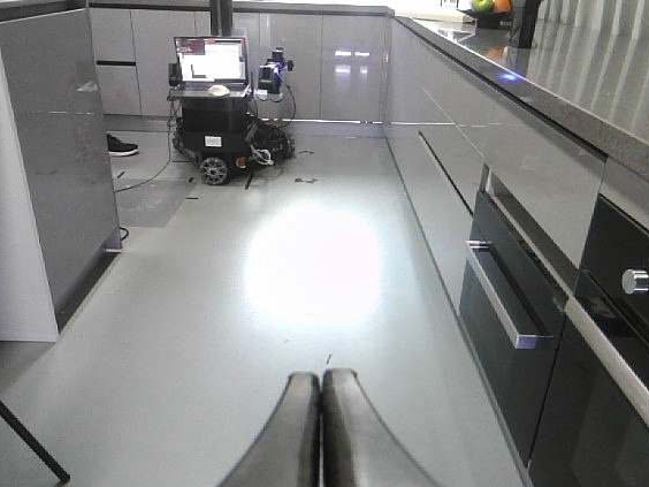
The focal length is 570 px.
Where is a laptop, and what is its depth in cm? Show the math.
Pixel: (211, 60)
Endpoints: (180, 64), (246, 64)
Span in pixels = 246 - 180 = 66 px
Physical span ~ 34.2 cm
Distance = focal length * physical span / span in pixels = 570 * 34.2 / 66 = 295.4 cm
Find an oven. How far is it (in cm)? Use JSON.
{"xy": [615, 465], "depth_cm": 80.2}
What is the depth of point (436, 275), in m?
2.121
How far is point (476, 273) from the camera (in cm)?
140.9
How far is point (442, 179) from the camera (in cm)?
196.0
